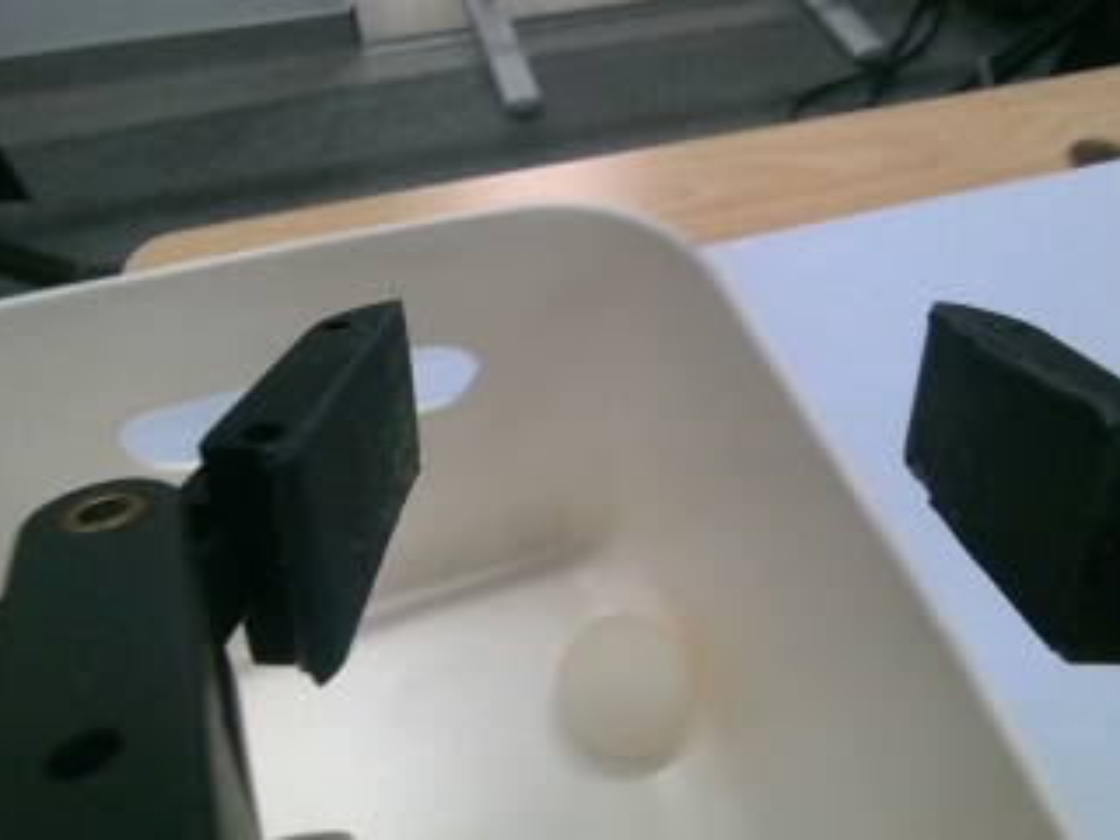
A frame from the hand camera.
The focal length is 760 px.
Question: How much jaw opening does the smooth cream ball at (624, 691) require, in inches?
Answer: 1.7 in.

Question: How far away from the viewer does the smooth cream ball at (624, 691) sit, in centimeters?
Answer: 24.0 cm.

